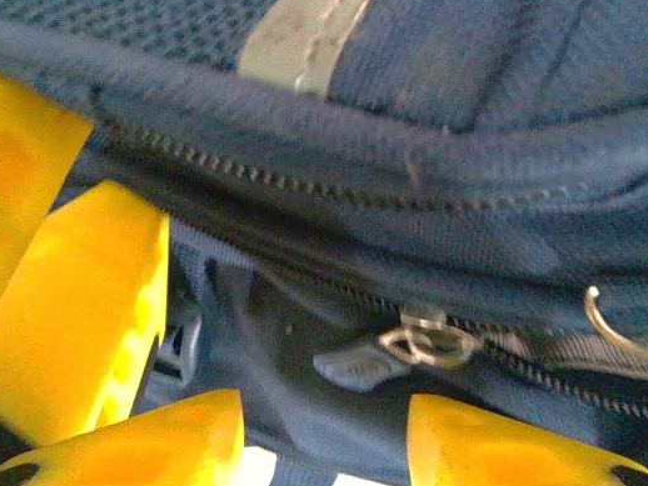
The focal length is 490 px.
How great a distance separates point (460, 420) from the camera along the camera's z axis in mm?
79

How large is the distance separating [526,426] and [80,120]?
81 millimetres

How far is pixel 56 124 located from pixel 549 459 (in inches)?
3.23

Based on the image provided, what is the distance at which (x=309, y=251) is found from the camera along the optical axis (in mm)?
84

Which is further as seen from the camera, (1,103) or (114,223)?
(114,223)

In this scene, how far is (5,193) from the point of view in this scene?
6.0 centimetres

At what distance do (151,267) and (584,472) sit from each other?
0.265 feet

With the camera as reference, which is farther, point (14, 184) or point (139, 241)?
point (139, 241)

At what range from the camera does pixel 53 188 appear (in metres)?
0.068

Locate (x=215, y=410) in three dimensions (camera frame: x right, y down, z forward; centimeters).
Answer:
(-1.8, 2.8, 8.2)

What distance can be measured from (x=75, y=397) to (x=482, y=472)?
0.068 meters

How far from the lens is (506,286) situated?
75 millimetres

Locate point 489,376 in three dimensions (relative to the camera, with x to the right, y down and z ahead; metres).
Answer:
(0.030, 0.024, 0.089)

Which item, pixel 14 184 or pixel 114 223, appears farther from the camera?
pixel 114 223

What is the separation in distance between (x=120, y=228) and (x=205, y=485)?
0.175ft

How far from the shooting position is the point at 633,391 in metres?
0.079

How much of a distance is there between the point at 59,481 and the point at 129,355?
1.43 inches

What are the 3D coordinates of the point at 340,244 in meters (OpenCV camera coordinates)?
(0.003, 0.000, 0.082)

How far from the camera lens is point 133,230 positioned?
0.328 ft

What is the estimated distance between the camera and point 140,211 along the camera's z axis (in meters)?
0.102

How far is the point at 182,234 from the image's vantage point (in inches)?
4.06
